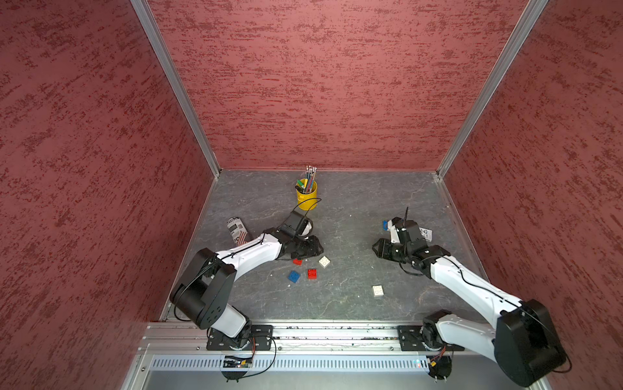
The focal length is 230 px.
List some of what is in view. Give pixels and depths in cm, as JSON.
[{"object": "blue small lego brick", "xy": [293, 276], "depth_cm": 87.3}, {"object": "white slotted cable duct", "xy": [198, 363], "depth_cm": 71.6}, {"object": "pens bundle in cup", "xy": [305, 186], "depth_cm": 101.8}, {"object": "yellow pen cup", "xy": [307, 202], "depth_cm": 102.1}, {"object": "small striped can", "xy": [239, 232], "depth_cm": 96.2}]
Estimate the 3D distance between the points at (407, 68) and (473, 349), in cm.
87.8
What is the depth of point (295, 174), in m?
1.231
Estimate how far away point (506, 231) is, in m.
0.845
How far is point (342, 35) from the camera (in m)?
0.778
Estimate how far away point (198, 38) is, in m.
0.792
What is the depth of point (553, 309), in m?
0.675
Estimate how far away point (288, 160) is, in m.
1.225
